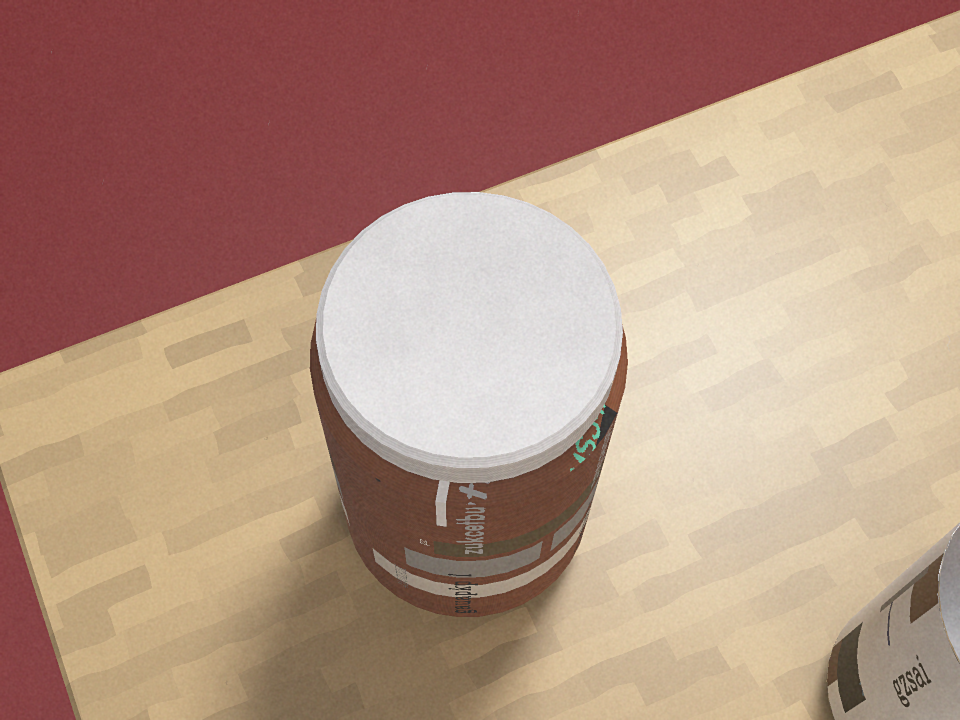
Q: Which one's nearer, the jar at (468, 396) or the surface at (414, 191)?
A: the jar at (468, 396)
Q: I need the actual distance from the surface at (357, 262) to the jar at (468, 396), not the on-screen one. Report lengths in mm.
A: around 47mm
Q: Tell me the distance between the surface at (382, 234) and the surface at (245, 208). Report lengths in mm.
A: around 1164mm
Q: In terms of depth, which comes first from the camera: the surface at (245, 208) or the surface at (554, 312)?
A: the surface at (554, 312)
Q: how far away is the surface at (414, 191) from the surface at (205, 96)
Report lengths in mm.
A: around 275mm
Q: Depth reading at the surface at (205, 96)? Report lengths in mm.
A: around 1540mm
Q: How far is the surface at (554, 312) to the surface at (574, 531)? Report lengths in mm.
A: around 100mm
